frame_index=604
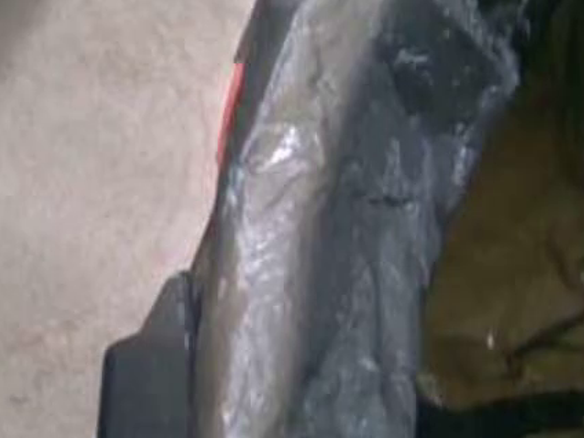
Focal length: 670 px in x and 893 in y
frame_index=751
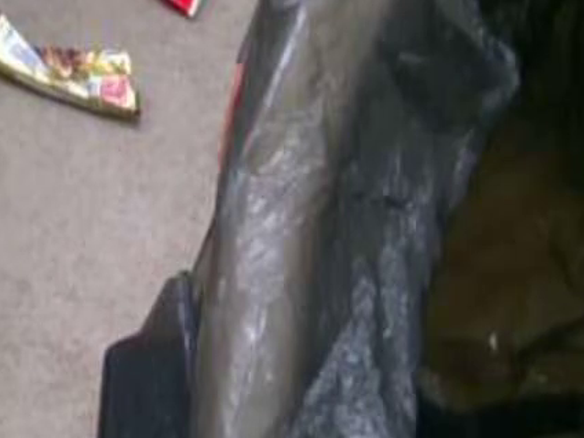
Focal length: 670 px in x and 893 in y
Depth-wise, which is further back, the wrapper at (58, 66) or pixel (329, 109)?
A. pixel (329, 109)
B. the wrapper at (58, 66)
B
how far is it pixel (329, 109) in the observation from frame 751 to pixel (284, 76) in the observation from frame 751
1.0 cm
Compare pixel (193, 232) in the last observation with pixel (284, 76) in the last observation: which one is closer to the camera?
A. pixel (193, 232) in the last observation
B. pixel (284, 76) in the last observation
B
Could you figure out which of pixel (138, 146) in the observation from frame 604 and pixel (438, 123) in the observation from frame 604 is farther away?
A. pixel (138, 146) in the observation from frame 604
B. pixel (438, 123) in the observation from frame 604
A
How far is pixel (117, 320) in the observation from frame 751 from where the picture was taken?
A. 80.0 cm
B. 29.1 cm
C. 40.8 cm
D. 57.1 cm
D
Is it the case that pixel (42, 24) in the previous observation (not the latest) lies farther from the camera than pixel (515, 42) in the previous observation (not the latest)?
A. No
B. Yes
B
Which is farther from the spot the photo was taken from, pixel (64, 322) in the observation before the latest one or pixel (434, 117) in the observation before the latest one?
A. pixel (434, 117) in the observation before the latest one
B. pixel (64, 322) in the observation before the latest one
B
